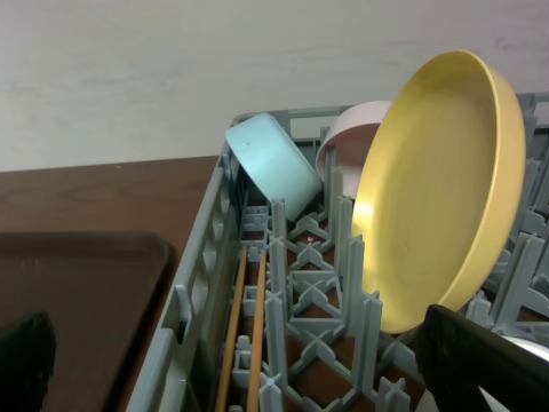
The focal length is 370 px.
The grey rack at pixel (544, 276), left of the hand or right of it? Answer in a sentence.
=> The side of the gripper that the grey rack at pixel (544, 276) is on is the right.
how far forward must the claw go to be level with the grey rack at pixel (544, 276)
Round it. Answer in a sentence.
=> The approach depth from the fingertips to the grey rack at pixel (544, 276) is about 18 cm.
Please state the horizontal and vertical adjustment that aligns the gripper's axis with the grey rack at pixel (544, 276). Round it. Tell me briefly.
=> Move the gripper 25 cm right and 11 cm down.
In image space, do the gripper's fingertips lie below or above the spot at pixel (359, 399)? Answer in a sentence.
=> The gripper's fingertips appear above the spot at pixel (359, 399) in the camera image.
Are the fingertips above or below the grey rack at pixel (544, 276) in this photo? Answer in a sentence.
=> In the photo, the fingertips are below the grey rack at pixel (544, 276).
